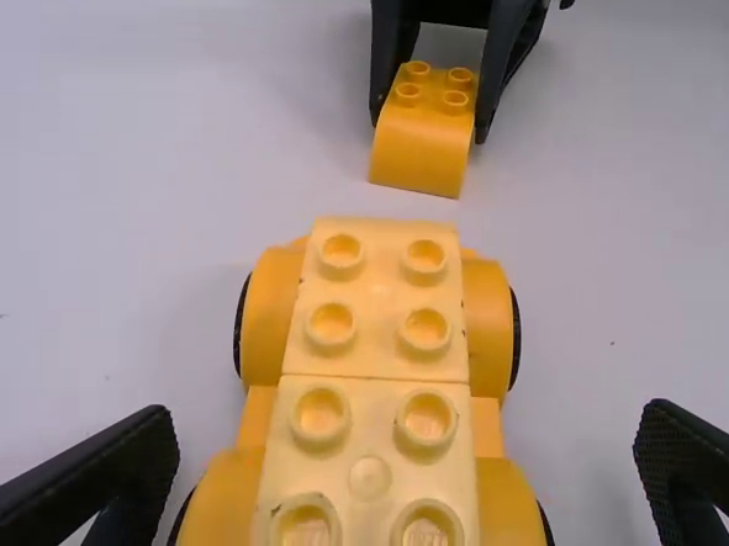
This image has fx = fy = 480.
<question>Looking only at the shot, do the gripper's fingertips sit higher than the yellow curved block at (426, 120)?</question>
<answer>No.</answer>
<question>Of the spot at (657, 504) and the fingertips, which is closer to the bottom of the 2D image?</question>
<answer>The spot at (657, 504).</answer>
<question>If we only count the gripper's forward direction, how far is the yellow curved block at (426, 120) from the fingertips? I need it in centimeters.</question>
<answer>9.6 centimeters.</answer>
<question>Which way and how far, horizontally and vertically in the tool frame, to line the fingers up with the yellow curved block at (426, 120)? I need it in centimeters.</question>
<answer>Right by 0.7 centimeters, then up by 4.2 centimeters.</answer>
